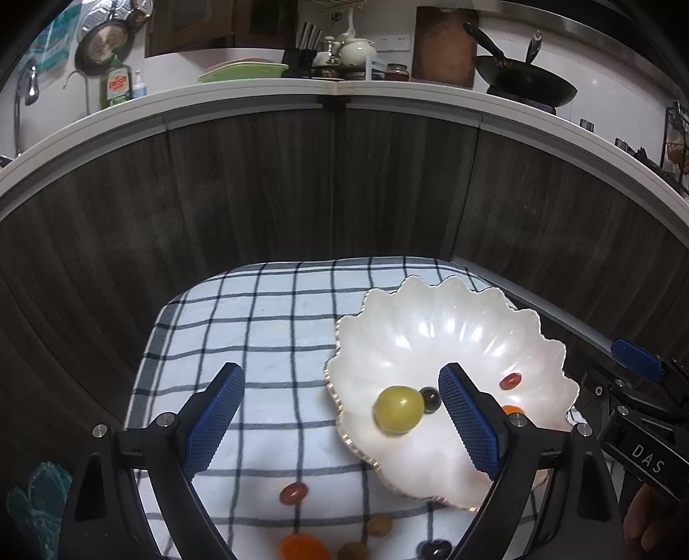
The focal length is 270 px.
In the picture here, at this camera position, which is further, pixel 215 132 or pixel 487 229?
pixel 487 229

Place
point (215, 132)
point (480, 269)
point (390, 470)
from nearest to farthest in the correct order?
point (390, 470), point (215, 132), point (480, 269)

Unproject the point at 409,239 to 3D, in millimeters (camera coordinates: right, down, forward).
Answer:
(176, -138, 660)

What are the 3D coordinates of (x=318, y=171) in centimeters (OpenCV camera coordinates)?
(-6.3, -32.9, 66.2)

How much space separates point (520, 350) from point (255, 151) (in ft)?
1.97

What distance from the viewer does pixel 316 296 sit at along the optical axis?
0.40 metres

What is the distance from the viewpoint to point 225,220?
0.52m

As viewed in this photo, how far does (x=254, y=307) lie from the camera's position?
0.37 m

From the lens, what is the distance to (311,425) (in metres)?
0.25

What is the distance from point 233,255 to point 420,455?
0.55 meters

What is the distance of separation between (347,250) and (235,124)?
0.51 m

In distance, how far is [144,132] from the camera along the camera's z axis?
287 millimetres

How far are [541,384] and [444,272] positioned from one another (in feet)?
0.87

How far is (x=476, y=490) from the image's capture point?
162 millimetres

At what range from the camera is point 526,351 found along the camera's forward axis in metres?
0.27

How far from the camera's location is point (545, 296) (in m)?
0.47

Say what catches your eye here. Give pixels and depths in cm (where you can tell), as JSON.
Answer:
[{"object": "red cherry tomato", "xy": [510, 380], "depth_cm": 26.0}, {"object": "white scalloped bowl", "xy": [448, 328], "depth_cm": 33.3}, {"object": "checked cloth", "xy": [267, 310], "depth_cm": 37.1}, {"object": "yellow-green fruit", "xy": [398, 408], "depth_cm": 21.8}, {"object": "white counter", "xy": [345, 91], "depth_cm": 51.7}, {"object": "orange fruit", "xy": [511, 409]}]

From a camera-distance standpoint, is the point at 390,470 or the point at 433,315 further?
the point at 433,315
